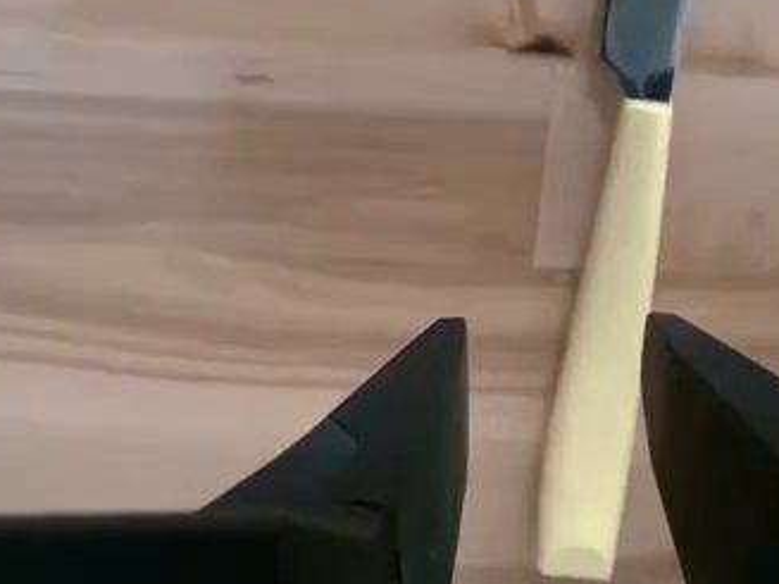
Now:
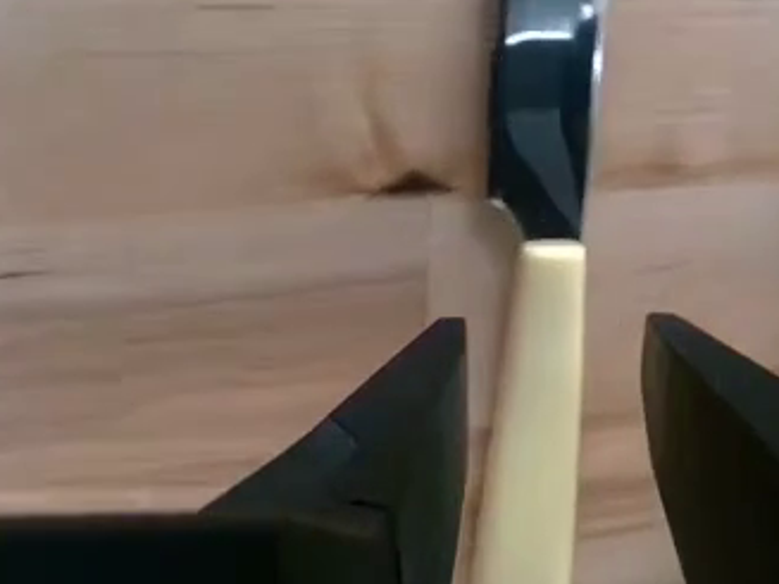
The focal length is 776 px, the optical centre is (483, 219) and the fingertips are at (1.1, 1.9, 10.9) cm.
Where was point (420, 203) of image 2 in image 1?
[547, 63]
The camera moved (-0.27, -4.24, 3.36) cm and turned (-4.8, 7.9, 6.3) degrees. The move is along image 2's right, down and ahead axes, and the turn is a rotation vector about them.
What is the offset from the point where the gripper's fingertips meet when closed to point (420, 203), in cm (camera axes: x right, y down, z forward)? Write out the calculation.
Same point in image 1: (547, 63)
Lens distortion: small
Corrected for the turn = (547, 63) rotated by (4.8, -7.9, -6.3) degrees = (419, -6)
Shift in y = -6 - 203 = -209 px
Pixels from centre = -6 - 219 = -225 px
Depth = (focal length * move down - pixels from centre * move ahead) / shift = (776 * (-4.24) - (-225) * 3.36) / (-209) = (-3290.24 - (-756)) / (-209) = -2534.24 / (-209) = 12.1 cm
Right of the camera = (x - centre x) * depth / focal length = (420 - 483) * 12.1 / 776 = -1.0 cm
Down from the camera = (y - centre y) * depth / focal length = (203 - 219) * 12.1 / 776 = -0.2 cm
From the fingertips = (right, down, depth) - fingertips = (-1.0, -0.2, 12.1) - (1.1, 1.9, 10.9) = (-2.1, -2.1, 1.2) cm
Between the fingers? no
